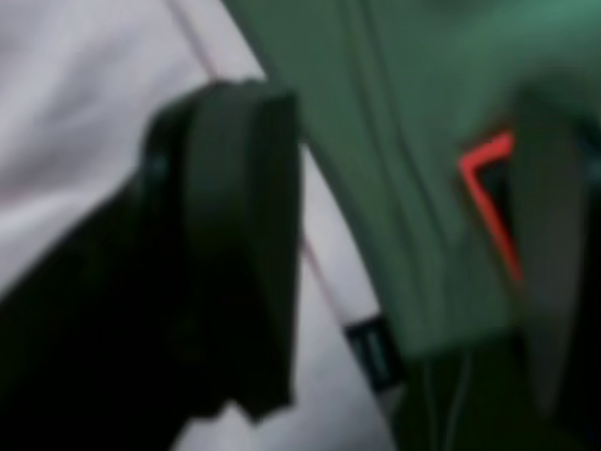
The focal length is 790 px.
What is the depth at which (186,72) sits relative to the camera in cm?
22.1

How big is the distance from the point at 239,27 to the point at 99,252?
0.146m

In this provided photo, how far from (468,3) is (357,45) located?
0.032 m

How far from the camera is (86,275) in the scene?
8.3 centimetres

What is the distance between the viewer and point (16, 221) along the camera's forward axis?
8.92 inches

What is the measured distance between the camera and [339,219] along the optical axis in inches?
8.09

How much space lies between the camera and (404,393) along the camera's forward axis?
19.7 centimetres

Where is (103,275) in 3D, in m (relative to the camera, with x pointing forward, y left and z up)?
(0.083, 0.019, -0.005)

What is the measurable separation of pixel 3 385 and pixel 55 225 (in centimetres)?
16.0

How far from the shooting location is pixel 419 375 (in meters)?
0.197

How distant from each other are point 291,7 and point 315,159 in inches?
1.72

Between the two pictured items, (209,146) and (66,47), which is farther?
(66,47)

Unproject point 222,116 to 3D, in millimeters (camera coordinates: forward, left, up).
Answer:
(92, 9, 13)

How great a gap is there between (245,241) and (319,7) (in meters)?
0.143

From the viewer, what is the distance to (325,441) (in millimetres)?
198

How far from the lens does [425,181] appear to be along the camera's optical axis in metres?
0.202

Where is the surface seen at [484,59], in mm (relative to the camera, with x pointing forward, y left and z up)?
(202, -49, 44)

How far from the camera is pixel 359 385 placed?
19.7cm

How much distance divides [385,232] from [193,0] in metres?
0.085
